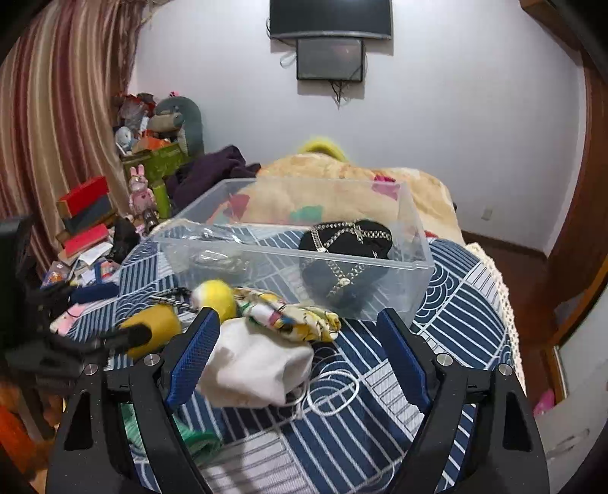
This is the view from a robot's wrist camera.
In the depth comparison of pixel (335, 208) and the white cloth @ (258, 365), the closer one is the white cloth @ (258, 365).
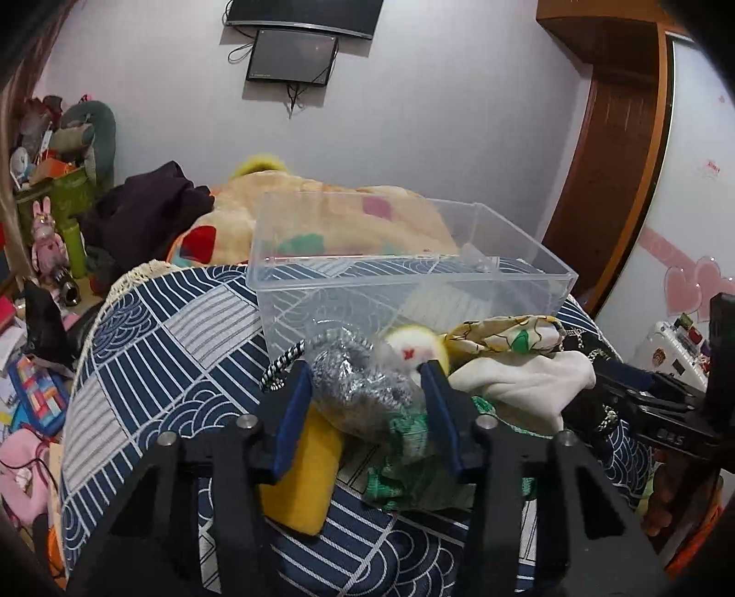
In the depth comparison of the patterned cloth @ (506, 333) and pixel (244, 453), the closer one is pixel (244, 453).
